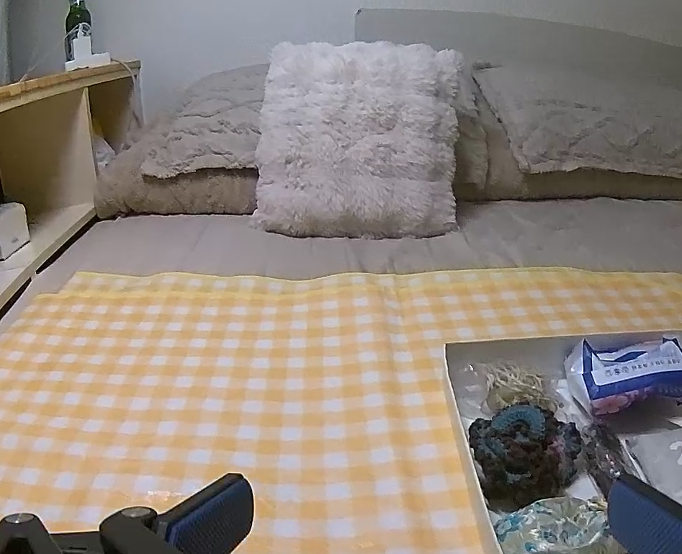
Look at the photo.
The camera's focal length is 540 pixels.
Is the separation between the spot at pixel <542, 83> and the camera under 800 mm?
No
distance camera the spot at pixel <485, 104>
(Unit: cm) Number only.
117.3
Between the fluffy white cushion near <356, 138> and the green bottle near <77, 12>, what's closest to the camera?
fluffy white cushion
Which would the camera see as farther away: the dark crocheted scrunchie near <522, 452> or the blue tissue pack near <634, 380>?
blue tissue pack
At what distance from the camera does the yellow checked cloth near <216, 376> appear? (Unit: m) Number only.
0.548
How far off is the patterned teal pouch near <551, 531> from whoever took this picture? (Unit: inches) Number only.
11.4
